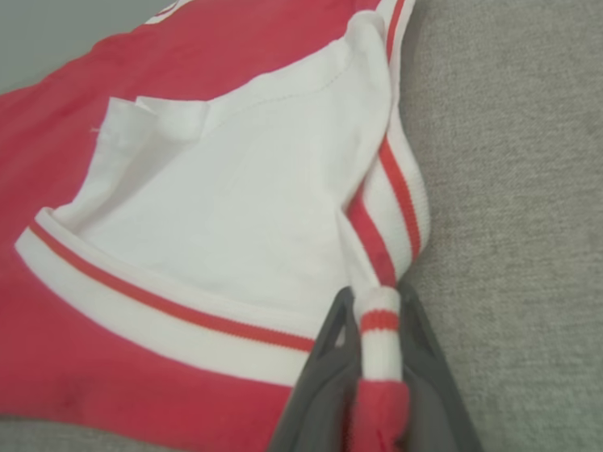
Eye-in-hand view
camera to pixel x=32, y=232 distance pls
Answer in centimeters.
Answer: 15.5 cm.
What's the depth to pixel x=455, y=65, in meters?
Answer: 0.137 m, roughly.
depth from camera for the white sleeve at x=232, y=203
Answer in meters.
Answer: Its depth is about 0.130 m.
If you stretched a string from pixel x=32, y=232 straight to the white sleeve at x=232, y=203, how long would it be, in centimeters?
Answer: Around 7.7 cm, point to point.
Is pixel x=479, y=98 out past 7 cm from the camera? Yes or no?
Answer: yes
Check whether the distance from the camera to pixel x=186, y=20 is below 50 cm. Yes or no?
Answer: yes
